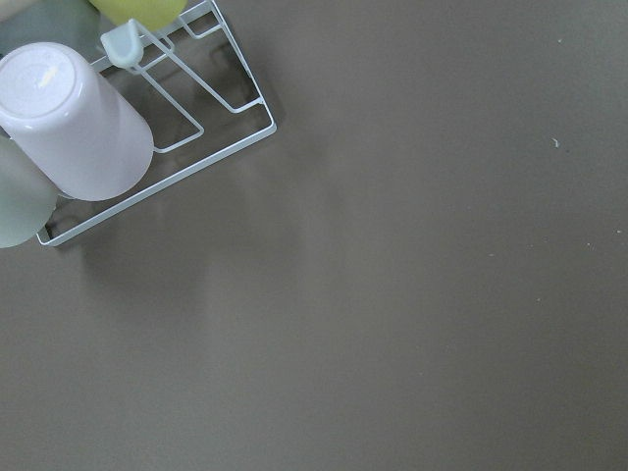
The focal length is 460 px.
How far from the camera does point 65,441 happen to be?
1.269ft

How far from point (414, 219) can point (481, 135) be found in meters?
0.09

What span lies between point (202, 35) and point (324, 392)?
0.33 meters

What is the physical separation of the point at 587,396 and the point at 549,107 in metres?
0.23

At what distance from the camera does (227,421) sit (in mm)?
375

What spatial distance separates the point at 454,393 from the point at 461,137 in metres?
0.21

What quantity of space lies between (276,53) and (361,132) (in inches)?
4.13

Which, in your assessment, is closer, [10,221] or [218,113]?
[10,221]

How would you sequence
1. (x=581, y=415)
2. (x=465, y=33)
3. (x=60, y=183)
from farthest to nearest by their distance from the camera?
(x=465, y=33) → (x=581, y=415) → (x=60, y=183)

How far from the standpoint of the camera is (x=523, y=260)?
1.191ft

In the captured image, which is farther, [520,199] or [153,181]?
[153,181]

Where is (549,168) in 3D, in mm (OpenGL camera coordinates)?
(190, 56, -368)

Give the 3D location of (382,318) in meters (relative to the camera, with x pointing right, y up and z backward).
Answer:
(0.055, -0.065, -0.370)

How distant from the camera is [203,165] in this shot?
1.294ft

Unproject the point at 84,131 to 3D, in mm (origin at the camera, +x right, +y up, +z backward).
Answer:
(-131, 61, -260)

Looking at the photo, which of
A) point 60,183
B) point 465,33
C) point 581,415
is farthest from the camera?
point 465,33

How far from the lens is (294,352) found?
37.5cm

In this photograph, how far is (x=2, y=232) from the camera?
303mm

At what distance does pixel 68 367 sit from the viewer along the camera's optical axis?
393mm

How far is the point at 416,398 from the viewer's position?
1.185 feet

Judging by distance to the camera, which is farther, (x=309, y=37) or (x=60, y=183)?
(x=309, y=37)

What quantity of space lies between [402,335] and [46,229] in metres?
0.33

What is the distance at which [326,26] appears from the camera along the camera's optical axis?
1.309ft
